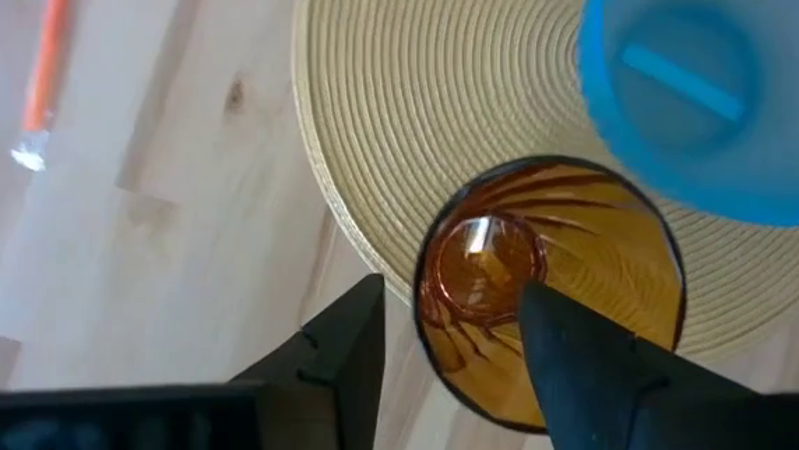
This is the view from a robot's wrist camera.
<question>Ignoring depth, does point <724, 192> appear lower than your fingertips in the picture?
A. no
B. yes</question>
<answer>A. no</answer>
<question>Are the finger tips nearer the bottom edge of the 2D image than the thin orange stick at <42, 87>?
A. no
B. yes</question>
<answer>B. yes</answer>
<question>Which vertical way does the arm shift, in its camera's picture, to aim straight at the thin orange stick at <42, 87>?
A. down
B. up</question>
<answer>B. up</answer>
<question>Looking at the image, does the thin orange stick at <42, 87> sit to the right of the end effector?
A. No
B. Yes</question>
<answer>A. No</answer>
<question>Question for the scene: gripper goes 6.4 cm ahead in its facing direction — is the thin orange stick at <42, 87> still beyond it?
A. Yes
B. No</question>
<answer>A. Yes</answer>
